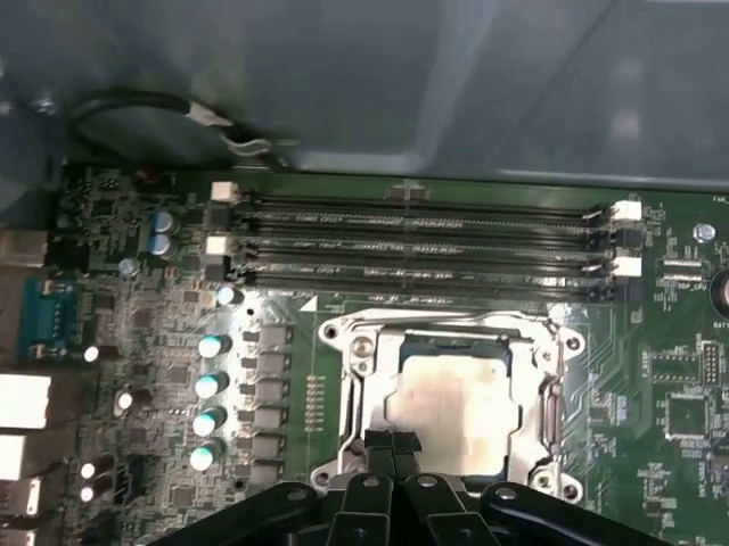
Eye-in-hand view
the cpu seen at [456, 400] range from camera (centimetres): 16.8
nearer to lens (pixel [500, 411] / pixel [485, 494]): pixel [485, 494]
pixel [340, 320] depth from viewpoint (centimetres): 17.7
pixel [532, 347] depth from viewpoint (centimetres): 17.2
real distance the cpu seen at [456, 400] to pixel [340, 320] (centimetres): 5.4
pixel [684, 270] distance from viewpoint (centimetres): 17.9
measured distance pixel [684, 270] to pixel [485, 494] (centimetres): 13.3
